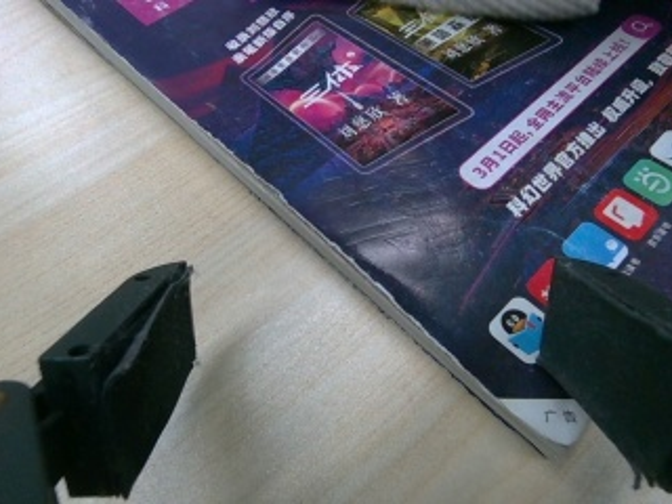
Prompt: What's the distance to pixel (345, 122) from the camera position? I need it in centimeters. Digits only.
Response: 13.7

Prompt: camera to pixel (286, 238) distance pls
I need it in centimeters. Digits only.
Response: 12.7

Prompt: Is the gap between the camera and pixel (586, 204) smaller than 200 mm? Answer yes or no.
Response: Yes.

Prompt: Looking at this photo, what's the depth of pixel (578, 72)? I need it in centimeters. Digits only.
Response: 14.4

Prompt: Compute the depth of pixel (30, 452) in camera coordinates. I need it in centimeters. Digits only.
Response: 5.0

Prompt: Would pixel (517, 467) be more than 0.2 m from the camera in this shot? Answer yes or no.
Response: No.

